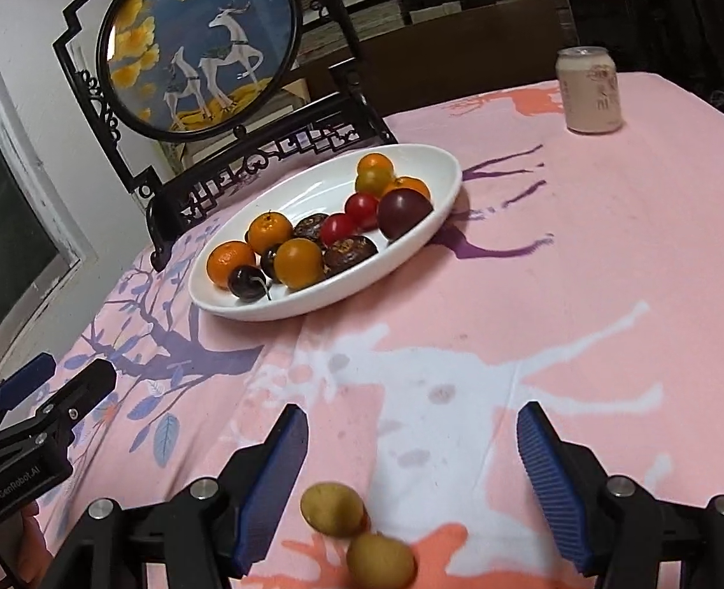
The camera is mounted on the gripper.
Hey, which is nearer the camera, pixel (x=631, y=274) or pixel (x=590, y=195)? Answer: Pixel (x=631, y=274).
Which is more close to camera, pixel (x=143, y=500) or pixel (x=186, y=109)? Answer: Pixel (x=143, y=500).
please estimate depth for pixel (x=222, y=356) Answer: 285 mm.
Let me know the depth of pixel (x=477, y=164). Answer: 353 mm.
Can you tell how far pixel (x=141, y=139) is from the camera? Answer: 1319 mm.
